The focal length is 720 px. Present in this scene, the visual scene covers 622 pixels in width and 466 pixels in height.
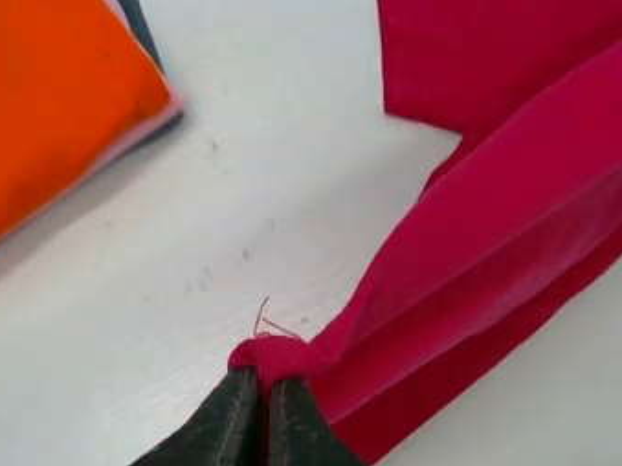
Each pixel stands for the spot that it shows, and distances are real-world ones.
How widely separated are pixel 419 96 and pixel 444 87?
2.0cm

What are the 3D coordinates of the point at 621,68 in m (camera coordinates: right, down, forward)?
(0.150, -0.079, 0.358)

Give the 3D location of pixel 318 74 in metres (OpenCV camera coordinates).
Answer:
(0.005, -0.118, 0.552)

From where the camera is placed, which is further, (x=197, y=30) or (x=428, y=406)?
(x=197, y=30)

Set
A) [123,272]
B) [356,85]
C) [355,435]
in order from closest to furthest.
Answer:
[355,435]
[123,272]
[356,85]

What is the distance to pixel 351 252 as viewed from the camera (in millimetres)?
509

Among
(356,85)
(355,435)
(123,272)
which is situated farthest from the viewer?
(356,85)

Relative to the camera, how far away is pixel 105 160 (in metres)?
0.50

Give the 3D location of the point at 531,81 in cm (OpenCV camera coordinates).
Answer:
(16.2, -11.0, 54.3)

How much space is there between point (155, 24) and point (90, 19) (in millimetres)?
95

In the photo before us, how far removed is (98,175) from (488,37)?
309 mm

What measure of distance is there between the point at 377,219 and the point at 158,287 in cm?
16.2

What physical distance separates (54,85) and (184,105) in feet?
0.34

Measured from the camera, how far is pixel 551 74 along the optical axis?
1.788 feet

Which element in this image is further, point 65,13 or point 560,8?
point 560,8

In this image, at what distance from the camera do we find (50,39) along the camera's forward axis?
0.48 metres

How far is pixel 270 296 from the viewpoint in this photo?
501 mm

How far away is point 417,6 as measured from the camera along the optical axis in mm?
565

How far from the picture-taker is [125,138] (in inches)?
19.68

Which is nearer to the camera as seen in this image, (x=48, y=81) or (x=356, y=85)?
(x=48, y=81)

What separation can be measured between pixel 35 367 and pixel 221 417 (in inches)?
16.74

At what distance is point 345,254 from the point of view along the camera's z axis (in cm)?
50.9

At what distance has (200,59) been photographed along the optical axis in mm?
559
